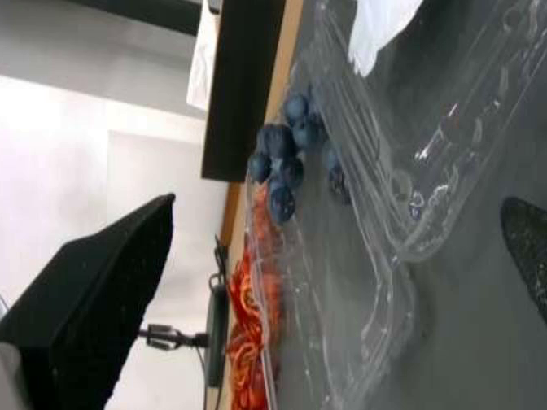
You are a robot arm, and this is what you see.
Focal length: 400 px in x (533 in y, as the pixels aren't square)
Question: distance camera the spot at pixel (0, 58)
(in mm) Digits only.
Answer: 664

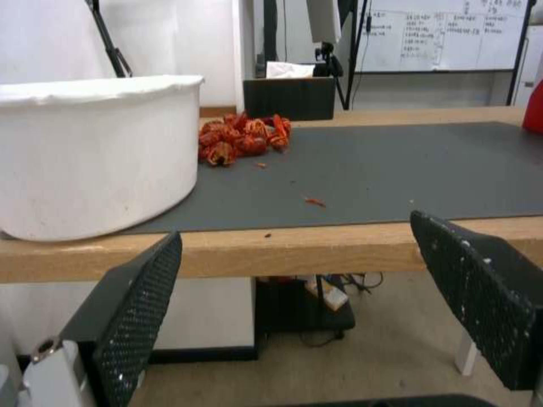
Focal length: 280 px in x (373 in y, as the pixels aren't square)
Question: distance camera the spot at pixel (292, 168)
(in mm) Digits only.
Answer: 370

